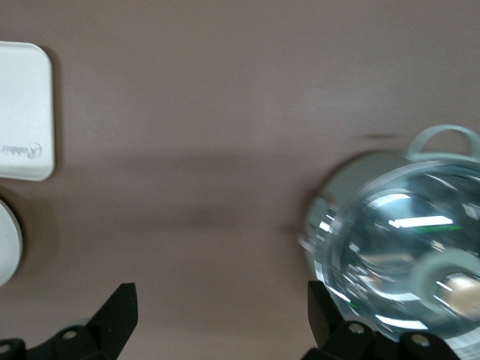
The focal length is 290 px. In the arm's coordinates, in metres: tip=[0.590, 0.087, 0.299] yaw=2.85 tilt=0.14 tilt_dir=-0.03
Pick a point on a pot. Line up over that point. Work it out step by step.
Pot: pixel (391, 239)
Going straight down, the gripper lands at: (258, 190)
Offset right in the image: about 0.187 m
Offset up in the image: about -0.060 m
Image right, in the arm's axes = (cos(yaw), sin(yaw)) = (cos(2.85), sin(2.85)) = (-0.958, 0.287)
Image up, in the arm's axes = (-sin(yaw), cos(yaw)) = (-0.287, -0.958)
Move = offset right * image right + offset up * image up = 0.187 * (-0.958, 0.287) + (-0.060) * (-0.287, -0.958) = (-0.162, 0.111) m
Goal = tip + move = (0.590, 0.087) + (-0.162, 0.111) = (0.428, 0.198) m
Length of the move = sqrt((-0.162)^2 + 0.111^2) = 0.196 m
Lined up already (within 0.02 m)? 0.196 >= 0.02, so no
